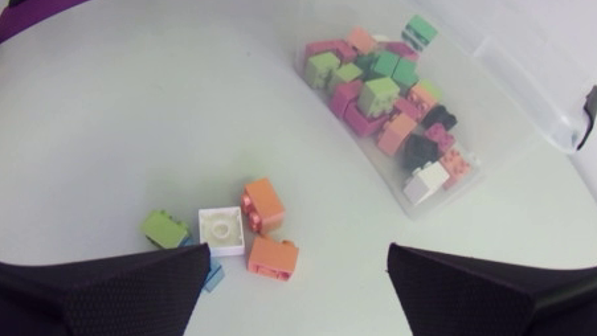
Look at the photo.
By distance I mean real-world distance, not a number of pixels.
The Euclidean distance from the point at [531, 52] to the point at [257, 25] measures 34.9 cm.
The point at [274, 130] sits deeper in the scene than the point at [64, 224], by 9.0 cm.
The distance separating the point at [306, 324] and the point at [64, 224] is roughly 22.3 cm.
From where the picture was taken, the point at [531, 52] is about 21.9 cm away.
The estimated depth of the point at [257, 25] from the camera is 39.2 cm.
The z-distance from the camera to the point at [306, 324] is 20.2 cm.
Straight-line distance, the point at [180, 175] to the point at [274, 130]: 10.1 cm.
From where the picture was taken, the point at [512, 175] is about 32.5 cm away.
